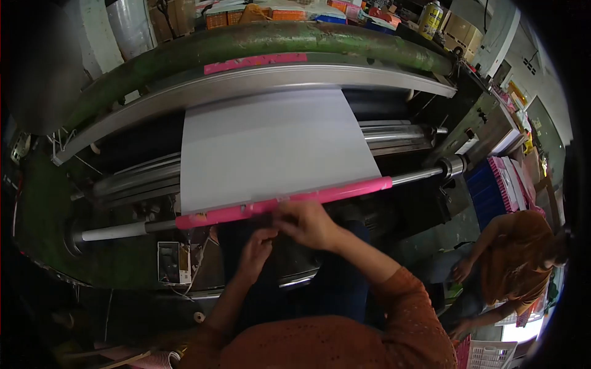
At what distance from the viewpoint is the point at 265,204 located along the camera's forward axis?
13.57 inches

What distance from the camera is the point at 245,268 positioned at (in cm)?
34.1

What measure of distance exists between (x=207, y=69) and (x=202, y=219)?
0.695 metres

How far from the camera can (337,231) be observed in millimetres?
295

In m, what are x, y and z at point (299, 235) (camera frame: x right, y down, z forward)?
(0.015, 0.076, 0.295)

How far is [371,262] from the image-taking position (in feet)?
0.918

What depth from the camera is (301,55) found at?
0.722 meters

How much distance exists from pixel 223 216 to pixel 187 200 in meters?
0.104

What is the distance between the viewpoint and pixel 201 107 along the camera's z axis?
45.6cm

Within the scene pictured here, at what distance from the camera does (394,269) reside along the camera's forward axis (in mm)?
280

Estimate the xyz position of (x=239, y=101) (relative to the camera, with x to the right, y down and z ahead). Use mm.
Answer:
(-140, -239, 473)

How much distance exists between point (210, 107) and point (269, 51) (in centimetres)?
25.4

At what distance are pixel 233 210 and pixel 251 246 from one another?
8.9 cm

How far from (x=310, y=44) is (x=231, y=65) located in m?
0.563

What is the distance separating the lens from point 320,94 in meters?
0.502

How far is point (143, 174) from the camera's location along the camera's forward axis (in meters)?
0.390

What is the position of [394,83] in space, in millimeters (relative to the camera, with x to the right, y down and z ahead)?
(265, -264, 369)
